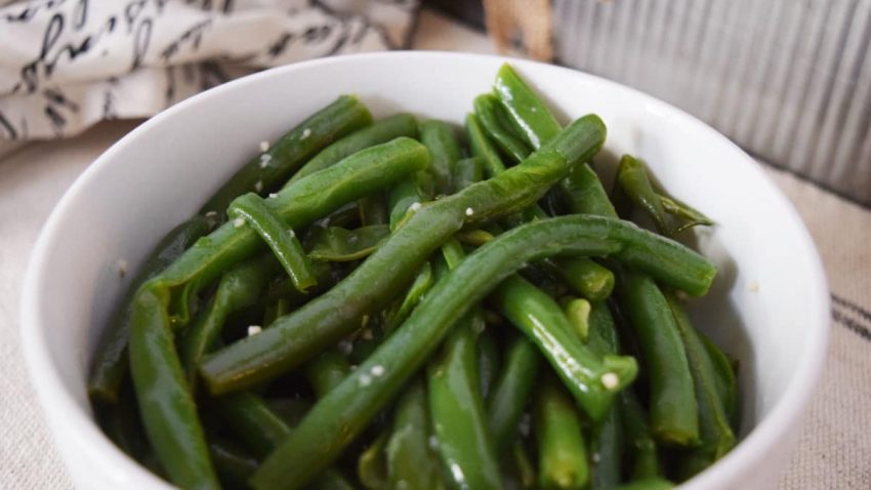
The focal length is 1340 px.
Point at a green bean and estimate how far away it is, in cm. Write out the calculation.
Location: (397, 259)
Opposite edges: (208, 382), (602, 136)
Span in the image = √((602 − 208)² + (382 − 136)²) = 464 px
Physical span ≈ 8.4 cm
Distance = focal length × physical span / span in the image = 1340 × 8.4 / 464 = 24.3 cm
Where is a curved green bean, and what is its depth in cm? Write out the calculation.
Location: (292, 151)
Opposite edges: (200, 212), (362, 104)
Span in the image = √((362 − 200)² + (212 − 104)²) = 195 px
Physical span ≈ 4.1 cm
Distance = focal length × physical span / span in the image = 1340 × 4.1 / 195 = 28.2 cm
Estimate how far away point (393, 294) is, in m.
0.244
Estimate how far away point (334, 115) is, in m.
0.288
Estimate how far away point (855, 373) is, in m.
0.315
